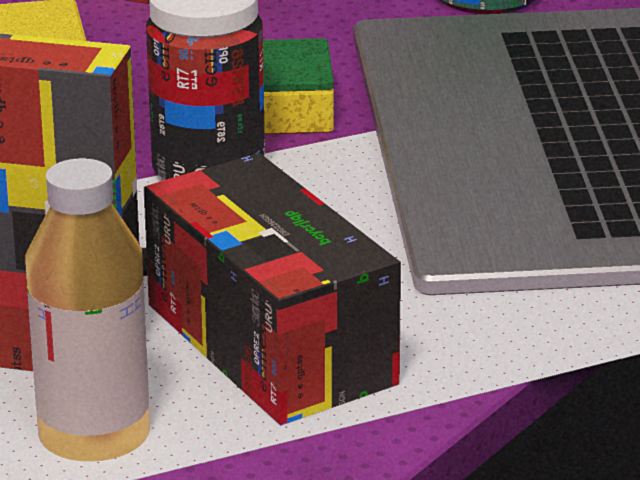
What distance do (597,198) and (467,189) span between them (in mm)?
73

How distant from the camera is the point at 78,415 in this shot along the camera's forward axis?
1175mm

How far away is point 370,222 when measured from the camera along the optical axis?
1389 millimetres

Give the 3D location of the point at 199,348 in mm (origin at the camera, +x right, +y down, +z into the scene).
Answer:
(-61, 55, 1270)

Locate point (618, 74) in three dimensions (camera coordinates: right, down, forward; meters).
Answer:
(0.182, -0.101, 1.521)

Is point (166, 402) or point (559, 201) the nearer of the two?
point (166, 402)

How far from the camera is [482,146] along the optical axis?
4.730 ft

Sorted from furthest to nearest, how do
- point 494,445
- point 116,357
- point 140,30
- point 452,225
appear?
point 140,30
point 452,225
point 494,445
point 116,357

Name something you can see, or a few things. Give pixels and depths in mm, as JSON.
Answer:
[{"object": "jar", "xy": [204, 83], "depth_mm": 1379}, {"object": "box", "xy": [273, 287], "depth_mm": 1187}]

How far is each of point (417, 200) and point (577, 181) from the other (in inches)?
3.64

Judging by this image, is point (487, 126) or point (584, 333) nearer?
point (584, 333)

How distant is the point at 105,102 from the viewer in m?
1.170

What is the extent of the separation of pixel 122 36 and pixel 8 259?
40.3cm

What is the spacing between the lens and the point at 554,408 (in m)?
2.458

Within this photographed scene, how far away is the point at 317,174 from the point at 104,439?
305 millimetres

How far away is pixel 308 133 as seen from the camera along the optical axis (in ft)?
4.868

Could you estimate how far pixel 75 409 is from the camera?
117.3 cm

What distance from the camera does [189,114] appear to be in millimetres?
1390
